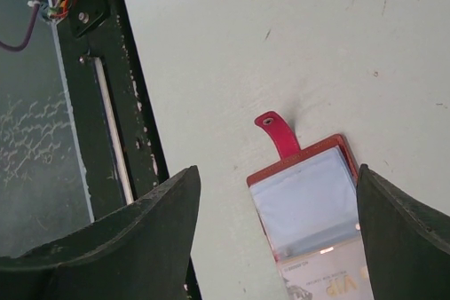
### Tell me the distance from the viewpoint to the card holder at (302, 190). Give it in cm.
32.9 cm

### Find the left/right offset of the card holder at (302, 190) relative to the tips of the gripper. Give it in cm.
right by 2.0 cm

